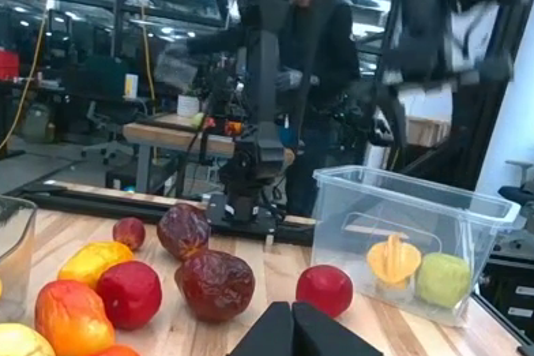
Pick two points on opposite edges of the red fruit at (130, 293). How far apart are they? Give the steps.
True span ≈ 6.3 cm
Edges: (118, 265), (144, 323)
Span in the image = sqrt((144 - 118)^2 + (323 - 265)^2) = 64 px
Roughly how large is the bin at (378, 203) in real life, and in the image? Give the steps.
True span ≈ 21.2 cm
Edges: (318, 224), (484, 264)
Span in the image = sqrt((484 - 318)^2 + (264 - 224)^2) = 171 px
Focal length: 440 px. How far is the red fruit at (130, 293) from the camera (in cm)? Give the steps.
Distance from the camera = focal length * true span / span in the image = 440 * 6.3 / 64 = 43.3 cm
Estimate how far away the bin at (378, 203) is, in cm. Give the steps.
Distance from the camera = focal length * true span / span in the image = 440 * 21.2 / 171 = 54.5 cm
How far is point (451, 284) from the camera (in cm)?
54.6
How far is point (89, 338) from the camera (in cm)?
34.8
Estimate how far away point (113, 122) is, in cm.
449.1
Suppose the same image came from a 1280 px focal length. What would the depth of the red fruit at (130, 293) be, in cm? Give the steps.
Distance from the camera = focal length * true span / span in the image = 1280 * 6.3 / 64 = 126.0 cm
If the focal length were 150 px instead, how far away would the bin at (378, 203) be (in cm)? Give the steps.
Distance from the camera = focal length * true span / span in the image = 150 * 21.2 / 171 = 18.6 cm
